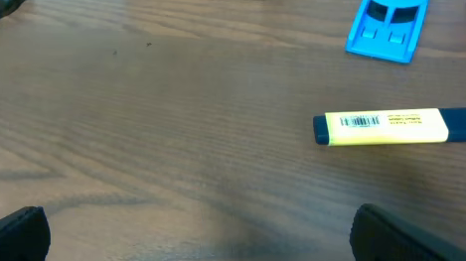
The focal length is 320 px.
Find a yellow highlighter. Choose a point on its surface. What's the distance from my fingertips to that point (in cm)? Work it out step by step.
Where the fingertips would meet: at (196, 231), depth ≈ 9.5 cm
Yellow highlighter: at (434, 124), depth ≈ 21.4 cm
Forward = object depth - fingertip depth = 21.4 - 9.5 = 11.9 cm
Right of the fingertips ≈ 16.0 cm
Down from the fingertips ≈ -2.7 cm
Distance = √(forward² + right² + down²) = √(11.9² + 16.0² + (-2.7)²) = 20.1 cm
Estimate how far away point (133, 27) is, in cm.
37.4
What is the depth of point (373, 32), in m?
0.280
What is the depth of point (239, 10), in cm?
36.0
